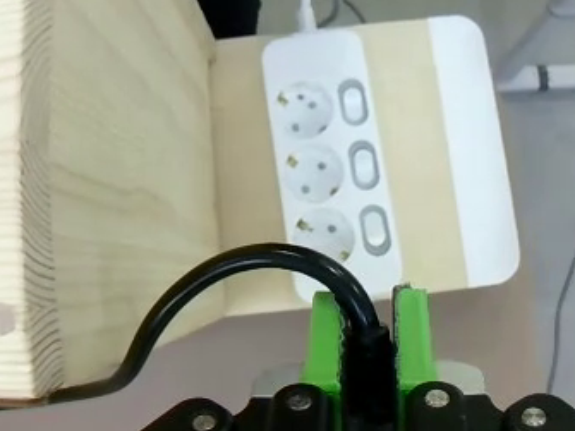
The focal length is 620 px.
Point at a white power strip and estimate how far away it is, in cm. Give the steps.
Pixel: (337, 198)
Edge pixels: (279, 175), (384, 157)
Apparent span = sqrt((384 - 279)**2 + (175 - 157)**2) = 107 px
Physical span ~ 6.8 cm
Distance from the camera = focal length * physical span / apparent span = 620 * 6.8 / 107 = 39.4 cm
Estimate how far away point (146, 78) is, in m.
0.264
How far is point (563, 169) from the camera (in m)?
1.421
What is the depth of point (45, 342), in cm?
13.7
